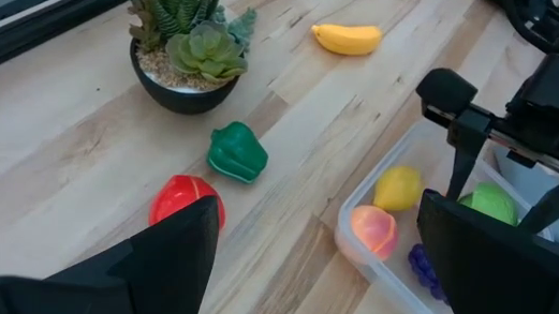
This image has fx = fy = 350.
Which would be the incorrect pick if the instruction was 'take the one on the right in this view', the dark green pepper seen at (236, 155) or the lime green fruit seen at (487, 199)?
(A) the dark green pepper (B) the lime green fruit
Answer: (A) the dark green pepper
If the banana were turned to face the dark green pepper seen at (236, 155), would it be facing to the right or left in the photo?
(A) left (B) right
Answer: (A) left
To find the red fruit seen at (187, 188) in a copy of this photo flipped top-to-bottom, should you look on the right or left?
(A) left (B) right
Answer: (A) left
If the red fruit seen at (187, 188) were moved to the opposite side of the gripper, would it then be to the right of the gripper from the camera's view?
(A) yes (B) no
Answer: (A) yes
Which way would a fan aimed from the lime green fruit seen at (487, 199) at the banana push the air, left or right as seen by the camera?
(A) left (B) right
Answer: (A) left
